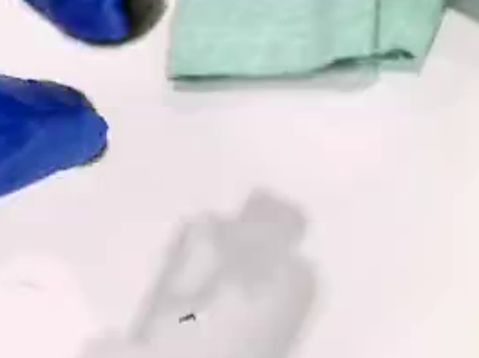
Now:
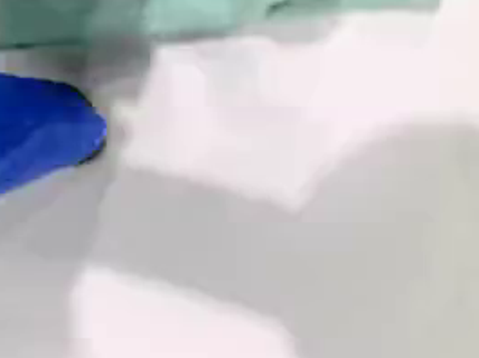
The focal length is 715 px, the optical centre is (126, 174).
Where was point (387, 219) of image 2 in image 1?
[345, 199]
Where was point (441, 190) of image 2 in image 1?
[370, 186]
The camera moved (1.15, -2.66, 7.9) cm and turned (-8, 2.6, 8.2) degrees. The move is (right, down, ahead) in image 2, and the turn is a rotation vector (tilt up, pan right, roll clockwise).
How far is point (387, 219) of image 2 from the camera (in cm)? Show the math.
Same point in image 1: (345, 199)
Lens distortion: small
Corrected for the turn = (345, 199) rotated by (8, -2.6, -8.2) degrees = (306, 70)
Disparity in y = 70 - 219 = -149 px
Pixels from centre = 70 - 174 = -104 px
Depth = (focal length × move down - pixels from centre × move ahead) / disparity = (715 × (-2.66) - (-104) × 7.9) / (-149) = (-1901.9 - (-821.6)) / (-149) = -1080.3 / (-149) = 7.3 cm
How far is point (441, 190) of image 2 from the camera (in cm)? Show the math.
Same point in image 1: (370, 186)
Lens distortion: small
Corrected for the turn = (370, 186) rotated by (8, -2.6, -8.2) degrees = (329, 54)
Disparity in y = 54 - 190 = -136 px
Pixels from centre = 54 - 174 = -120 px
Depth = (focal length × move down - pixels from centre × move ahead) / disparity = (715 × (-2.66) - (-120) × 7.9) / (-136) = (-1901.9 - (-948)) / (-136) = -953.9 / (-136) = 7.0 cm
